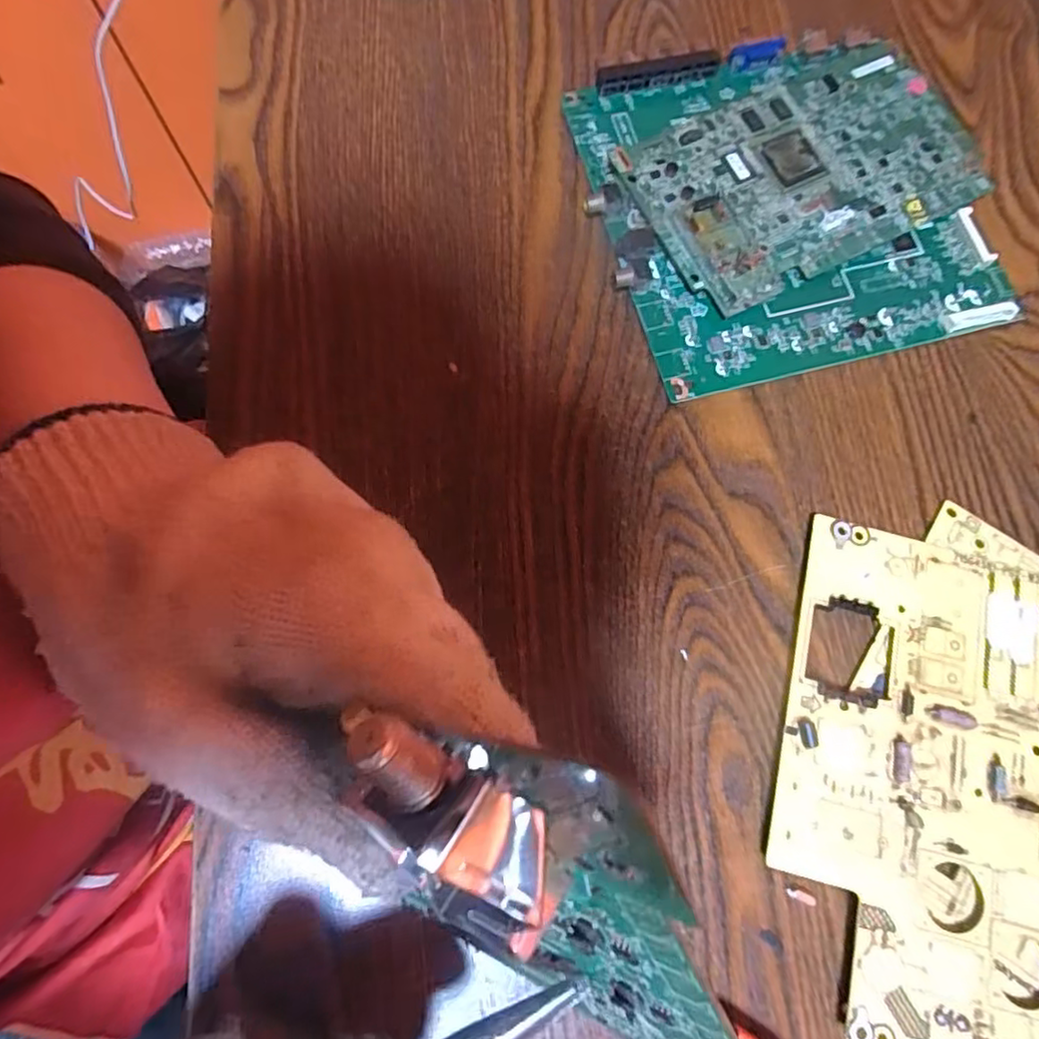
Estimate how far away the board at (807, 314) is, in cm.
30.9
